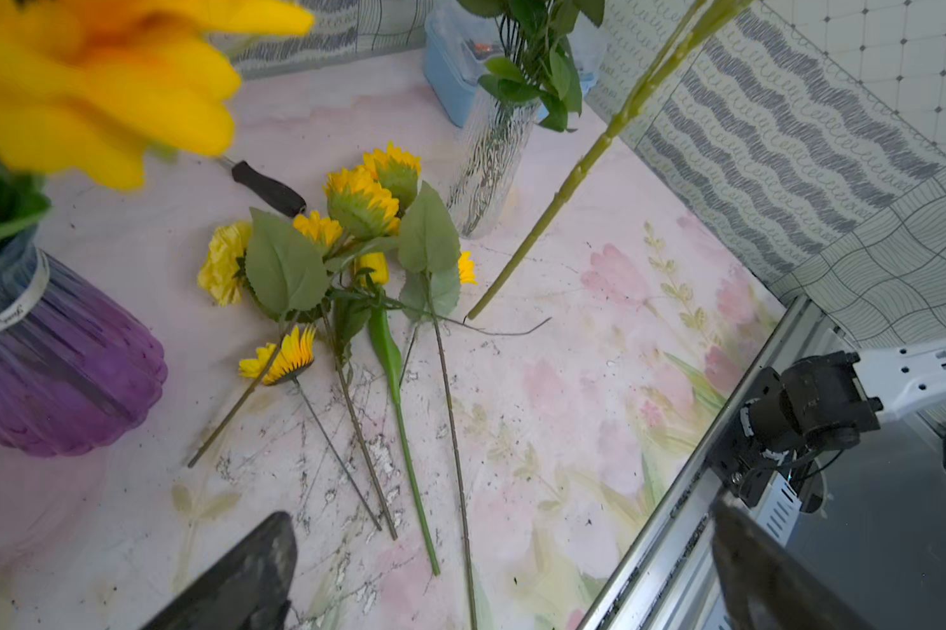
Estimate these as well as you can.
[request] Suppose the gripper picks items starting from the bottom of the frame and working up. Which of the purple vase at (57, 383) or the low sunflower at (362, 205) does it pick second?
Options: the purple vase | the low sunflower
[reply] the low sunflower
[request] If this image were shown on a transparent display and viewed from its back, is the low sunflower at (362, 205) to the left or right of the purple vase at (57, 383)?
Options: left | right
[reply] left
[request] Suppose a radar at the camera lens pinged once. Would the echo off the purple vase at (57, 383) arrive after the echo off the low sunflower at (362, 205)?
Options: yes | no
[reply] no
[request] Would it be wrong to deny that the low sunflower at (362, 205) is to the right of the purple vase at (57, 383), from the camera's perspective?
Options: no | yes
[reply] yes
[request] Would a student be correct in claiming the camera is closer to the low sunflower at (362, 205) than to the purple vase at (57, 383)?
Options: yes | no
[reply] no
